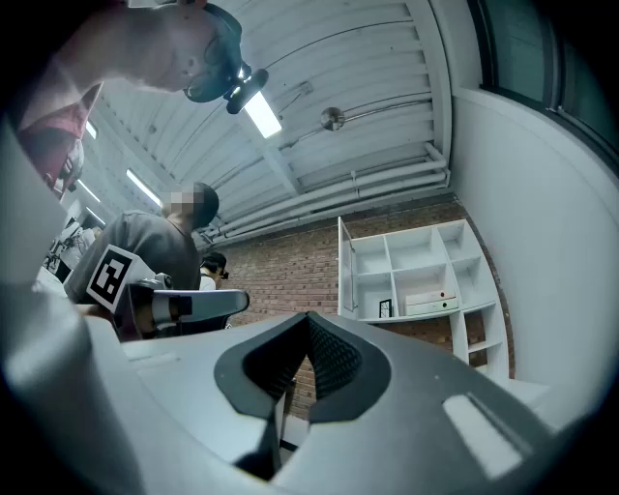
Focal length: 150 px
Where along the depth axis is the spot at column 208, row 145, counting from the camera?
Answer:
Its depth is about 1.44 m.
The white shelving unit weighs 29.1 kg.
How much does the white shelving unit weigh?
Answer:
The white shelving unit weighs 29.1 kg.
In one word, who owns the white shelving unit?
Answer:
Unknown
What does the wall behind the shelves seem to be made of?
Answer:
It seems to be made of brick.
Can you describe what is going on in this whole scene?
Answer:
This is a wide, tilted view of an indoor workspace with a gripper's dark jaws in the foreground. People are on the left side, and a white shelving unit stands in front of a brick wall. Bright lights and pipes run along the pale ceiling.
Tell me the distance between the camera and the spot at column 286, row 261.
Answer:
Roughly 1.82 m.
